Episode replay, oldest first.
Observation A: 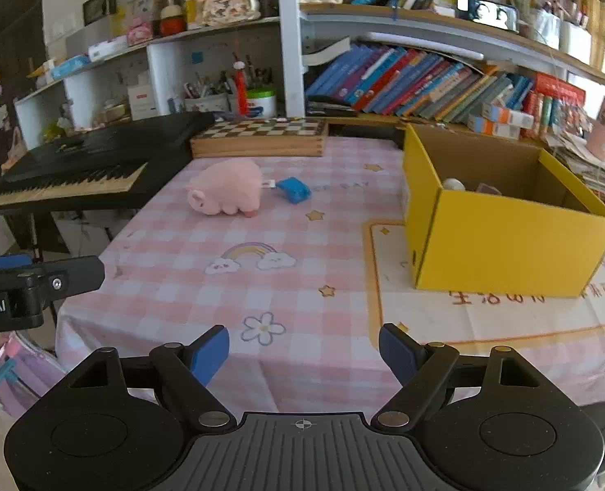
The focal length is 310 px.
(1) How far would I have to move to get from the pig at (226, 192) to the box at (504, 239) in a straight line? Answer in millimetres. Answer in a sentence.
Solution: The straight-line distance between the pig at (226, 192) and the box at (504, 239) is 327 millimeters.
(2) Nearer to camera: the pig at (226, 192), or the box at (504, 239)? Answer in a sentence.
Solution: Of the pig at (226, 192) and the box at (504, 239), nearest the camera position is the box.
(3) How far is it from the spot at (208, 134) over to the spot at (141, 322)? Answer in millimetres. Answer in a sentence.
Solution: The spot at (141, 322) lies at a distance from the spot at (208, 134) of about 461 millimeters.
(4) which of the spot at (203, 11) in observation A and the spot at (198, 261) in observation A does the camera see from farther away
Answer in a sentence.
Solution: Comparing how far the spot at (203, 11) in observation A and the spot at (198, 261) in observation A are from the camera, the farther is the spot at (203, 11) in observation A.
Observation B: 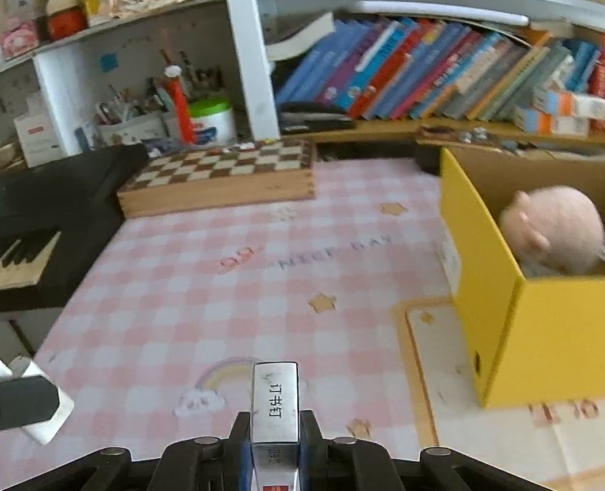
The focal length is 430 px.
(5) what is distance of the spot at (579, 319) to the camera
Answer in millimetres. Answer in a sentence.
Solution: In this image, the depth of the spot at (579, 319) is roughly 215 millimeters.
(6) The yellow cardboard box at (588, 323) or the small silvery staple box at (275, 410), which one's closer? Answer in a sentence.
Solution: In this photo, of the small silvery staple box at (275, 410) and the yellow cardboard box at (588, 323), the one closer to the camera is the small silvery staple box.
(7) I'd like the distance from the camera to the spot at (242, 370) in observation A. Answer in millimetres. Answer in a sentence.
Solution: The spot at (242, 370) in observation A lies at roughly 249 millimeters from the camera.
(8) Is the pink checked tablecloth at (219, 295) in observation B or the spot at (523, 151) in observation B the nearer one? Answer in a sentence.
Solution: For the pink checked tablecloth at (219, 295) in observation B versus the spot at (523, 151) in observation B, closer to the camera is the pink checked tablecloth at (219, 295) in observation B.
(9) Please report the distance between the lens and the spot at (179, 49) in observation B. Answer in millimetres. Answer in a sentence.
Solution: Along the camera's viewing axis, the spot at (179, 49) in observation B is 846 millimeters out.
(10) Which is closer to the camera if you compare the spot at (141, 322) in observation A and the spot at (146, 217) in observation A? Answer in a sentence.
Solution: Of the spot at (146, 217) in observation A and the spot at (141, 322) in observation A, the one nearer the lens is the spot at (141, 322) in observation A.
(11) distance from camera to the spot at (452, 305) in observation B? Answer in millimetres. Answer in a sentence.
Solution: The spot at (452, 305) in observation B sits 365 millimeters from the camera.
